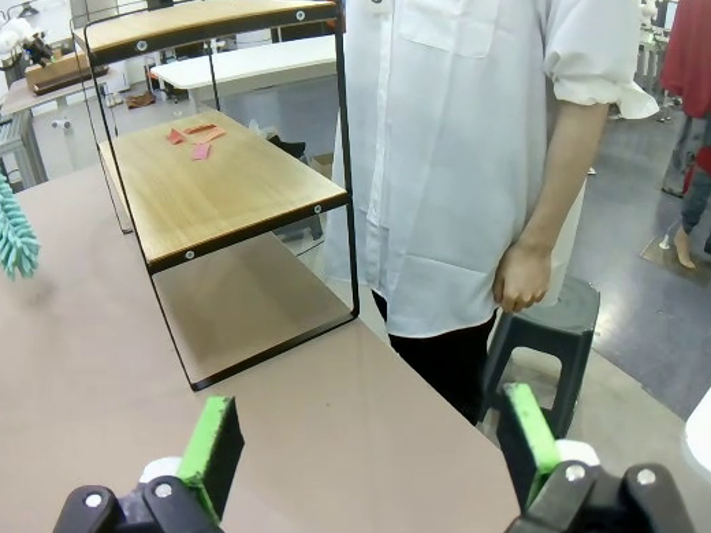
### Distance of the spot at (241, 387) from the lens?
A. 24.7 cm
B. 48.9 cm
B.

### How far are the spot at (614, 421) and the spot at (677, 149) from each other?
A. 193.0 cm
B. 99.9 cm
A.

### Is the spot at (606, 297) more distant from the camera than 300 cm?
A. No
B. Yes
A.

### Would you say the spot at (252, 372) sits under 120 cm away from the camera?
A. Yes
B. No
A.

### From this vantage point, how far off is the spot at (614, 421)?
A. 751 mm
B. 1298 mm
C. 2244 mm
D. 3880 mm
B.

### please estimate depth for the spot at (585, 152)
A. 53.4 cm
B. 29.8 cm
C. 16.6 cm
A.

